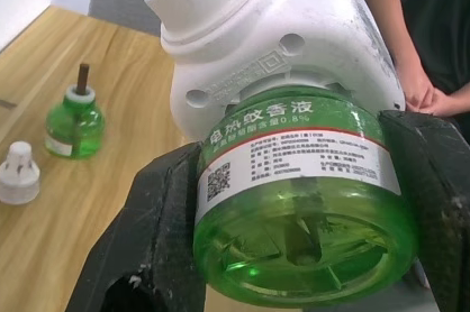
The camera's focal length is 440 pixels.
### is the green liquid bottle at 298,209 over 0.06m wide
No.

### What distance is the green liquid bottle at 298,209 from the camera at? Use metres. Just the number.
0.071

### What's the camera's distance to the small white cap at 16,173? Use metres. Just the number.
0.269

